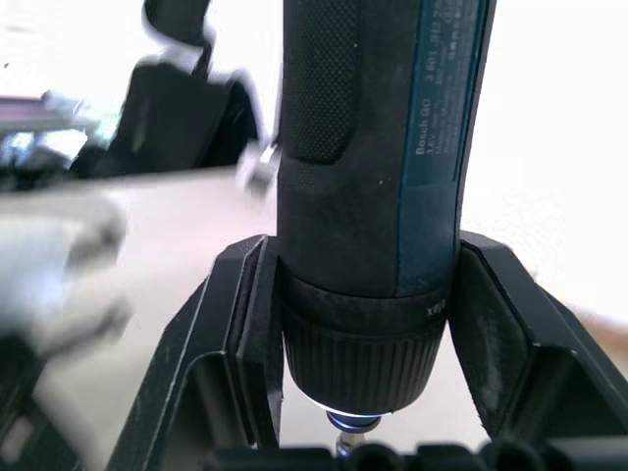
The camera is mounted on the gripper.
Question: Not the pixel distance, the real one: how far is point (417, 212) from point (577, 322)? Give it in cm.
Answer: Roughly 3.1 cm in a straight line.

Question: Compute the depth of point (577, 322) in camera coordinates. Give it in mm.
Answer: Point (577, 322) sits about 62 mm away.

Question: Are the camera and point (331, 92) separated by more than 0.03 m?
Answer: yep

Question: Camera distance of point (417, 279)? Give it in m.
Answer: I'd say 0.070 m.

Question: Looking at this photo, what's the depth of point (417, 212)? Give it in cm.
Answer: Roughly 6.6 cm.

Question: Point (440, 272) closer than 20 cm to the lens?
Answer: yep

